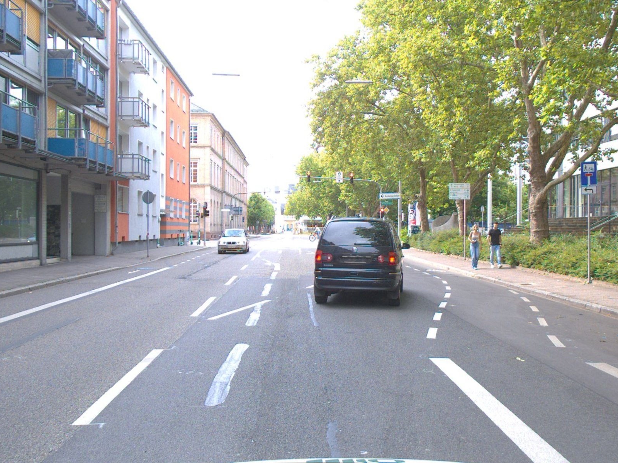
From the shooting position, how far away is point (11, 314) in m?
11.6

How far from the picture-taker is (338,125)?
3953cm

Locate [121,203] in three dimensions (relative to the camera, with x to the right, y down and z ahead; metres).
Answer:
(-10.01, -1.42, 33.53)

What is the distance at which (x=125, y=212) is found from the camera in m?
34.0

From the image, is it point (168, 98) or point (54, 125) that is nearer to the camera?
point (54, 125)

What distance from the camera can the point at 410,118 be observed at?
41.0 metres

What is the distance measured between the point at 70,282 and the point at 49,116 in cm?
777

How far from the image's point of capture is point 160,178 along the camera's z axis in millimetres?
41771

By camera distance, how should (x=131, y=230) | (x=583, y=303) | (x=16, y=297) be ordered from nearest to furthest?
(x=583, y=303)
(x=16, y=297)
(x=131, y=230)

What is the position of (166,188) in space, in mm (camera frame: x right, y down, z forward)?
(-10007, -2856, 44045)

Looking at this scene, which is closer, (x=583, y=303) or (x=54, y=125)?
(x=583, y=303)

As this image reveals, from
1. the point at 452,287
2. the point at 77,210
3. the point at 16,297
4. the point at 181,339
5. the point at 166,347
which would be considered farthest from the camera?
the point at 77,210

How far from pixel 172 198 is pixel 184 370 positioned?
40.4 m

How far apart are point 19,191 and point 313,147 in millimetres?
24221

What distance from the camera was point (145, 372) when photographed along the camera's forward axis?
6781mm

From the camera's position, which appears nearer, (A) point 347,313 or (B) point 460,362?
(B) point 460,362

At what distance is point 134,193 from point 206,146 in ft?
118

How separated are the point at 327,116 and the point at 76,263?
76.3 ft

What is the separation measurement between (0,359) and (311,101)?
32.9m

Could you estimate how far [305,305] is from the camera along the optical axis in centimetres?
1246

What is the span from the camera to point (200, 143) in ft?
231

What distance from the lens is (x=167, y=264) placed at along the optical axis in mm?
27109

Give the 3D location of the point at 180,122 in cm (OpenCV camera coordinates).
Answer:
(-1006, -817, 4920)
